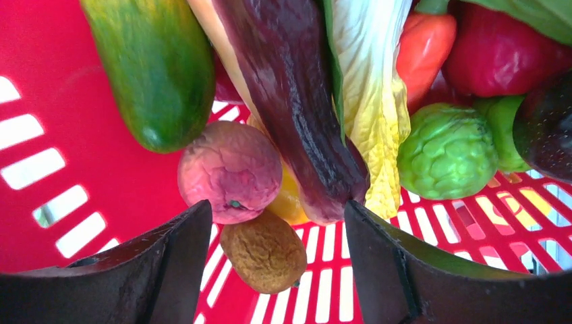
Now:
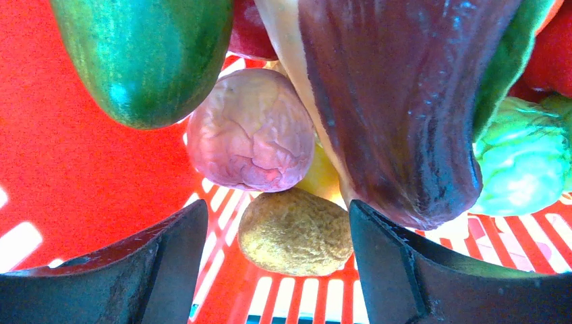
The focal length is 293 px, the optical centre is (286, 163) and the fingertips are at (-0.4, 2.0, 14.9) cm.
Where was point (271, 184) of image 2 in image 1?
[250, 188]
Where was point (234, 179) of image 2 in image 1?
[218, 190]
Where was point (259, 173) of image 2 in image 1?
[234, 177]
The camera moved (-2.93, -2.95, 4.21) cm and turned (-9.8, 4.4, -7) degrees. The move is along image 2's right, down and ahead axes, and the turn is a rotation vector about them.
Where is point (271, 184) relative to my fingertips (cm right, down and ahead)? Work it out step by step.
In image 1: (250, 188)
Lens distortion: small
Without the rotation = (250, 188) rotated by (9.8, -4.4, 7) degrees = (227, 132)
Shift in y = 132 - 184 = -52 px
Pixels from centre = 132 - 163 = -31 px
Depth = (focal length * move down - pixels from centre * move ahead) / shift = (293 * (-2.95) - (-31) * 4.21) / (-52) = (-864.35 - (-130.51)) / (-52) = -733.84 / (-52) = 14.1 cm
Right of the camera = (x - centre x) * depth / focal length = (271 - 286) * 14.1 / 293 = -0.7 cm
Down from the camera = (y - centre y) * depth / focal length = (184 - 163) * 14.1 / 293 = 1.0 cm
Offset = (right, down, depth) - fingertips = (-0.7, 1.0, 14.1) - (-0.4, 2.0, 14.9) = (-0.3, -1.0, -0.8) cm
Between the fingers? maybe
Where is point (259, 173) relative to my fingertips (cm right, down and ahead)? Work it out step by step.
In image 1: (234, 177)
Lens distortion: small
Without the rotation = (234, 177) rotated by (9.8, -4.4, 7) degrees = (212, 119)
Shift in y = 119 - 173 = -54 px
Pixels from centre = 119 - 163 = -44 px
Depth = (focal length * move down - pixels from centre * move ahead) / shift = (293 * (-2.95) - (-44) * 4.21) / (-54) = (-864.35 - (-185.24)) / (-54) = -679.11 / (-54) = 12.6 cm
Right of the camera = (x - centre x) * depth / focal length = (259 - 286) * 12.6 / 293 = -1.2 cm
Down from the camera = (y - centre y) * depth / focal length = (173 - 163) * 12.6 / 293 = 0.4 cm
Offset = (right, down, depth) - fingertips = (-1.2, 0.4, 12.6) - (-0.4, 2.0, 14.9) = (-0.8, -1.6, -2.3) cm
Between the fingers? no
